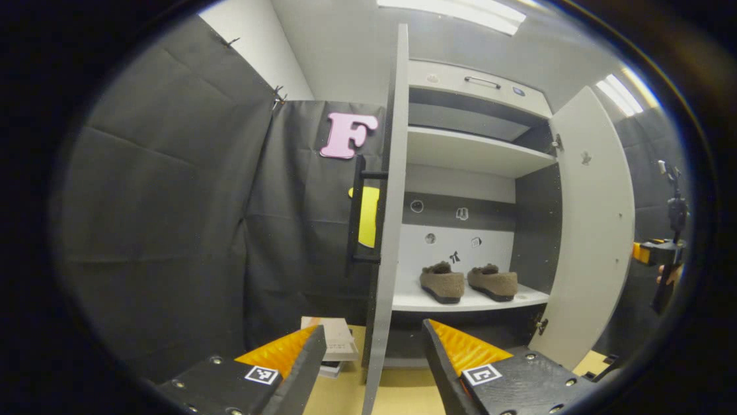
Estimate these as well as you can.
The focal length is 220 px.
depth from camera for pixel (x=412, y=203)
74 centimetres
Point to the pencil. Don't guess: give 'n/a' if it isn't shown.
n/a
